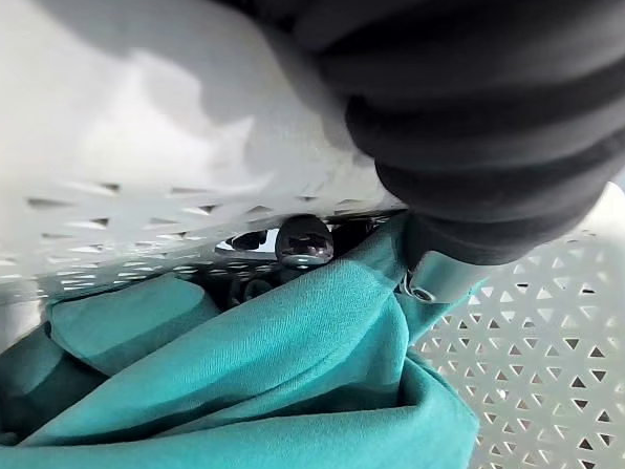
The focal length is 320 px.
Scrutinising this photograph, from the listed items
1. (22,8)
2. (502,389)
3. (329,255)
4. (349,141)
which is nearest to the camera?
(22,8)

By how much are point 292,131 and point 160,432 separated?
0.295 ft

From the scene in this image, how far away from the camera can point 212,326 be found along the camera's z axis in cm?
9.3

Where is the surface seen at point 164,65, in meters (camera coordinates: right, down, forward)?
(-0.019, -0.021, 0.041)

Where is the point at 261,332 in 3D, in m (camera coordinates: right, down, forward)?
(-0.014, 0.027, 0.089)

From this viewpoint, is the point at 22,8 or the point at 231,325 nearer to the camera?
the point at 22,8

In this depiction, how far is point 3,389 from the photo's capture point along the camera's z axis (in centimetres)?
12.2

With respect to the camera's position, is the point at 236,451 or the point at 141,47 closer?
the point at 141,47

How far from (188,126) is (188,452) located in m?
0.08

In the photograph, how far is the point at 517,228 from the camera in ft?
0.21

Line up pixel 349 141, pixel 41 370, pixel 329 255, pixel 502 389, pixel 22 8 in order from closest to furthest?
1. pixel 22 8
2. pixel 349 141
3. pixel 329 255
4. pixel 41 370
5. pixel 502 389

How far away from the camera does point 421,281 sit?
9.6 centimetres

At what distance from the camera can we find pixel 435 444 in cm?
10.3

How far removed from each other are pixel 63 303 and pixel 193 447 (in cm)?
8.8

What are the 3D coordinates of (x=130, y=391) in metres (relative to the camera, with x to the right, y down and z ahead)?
(-0.051, 0.044, 0.089)

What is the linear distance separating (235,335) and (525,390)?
0.16 meters

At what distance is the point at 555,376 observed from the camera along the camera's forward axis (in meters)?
0.15

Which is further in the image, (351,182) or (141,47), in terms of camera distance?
(351,182)

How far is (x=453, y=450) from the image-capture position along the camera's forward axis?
0.362ft

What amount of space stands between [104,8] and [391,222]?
0.271 ft

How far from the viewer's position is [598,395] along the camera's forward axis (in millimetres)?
140

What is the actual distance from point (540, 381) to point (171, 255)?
7.05 inches

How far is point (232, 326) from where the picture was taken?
91 mm
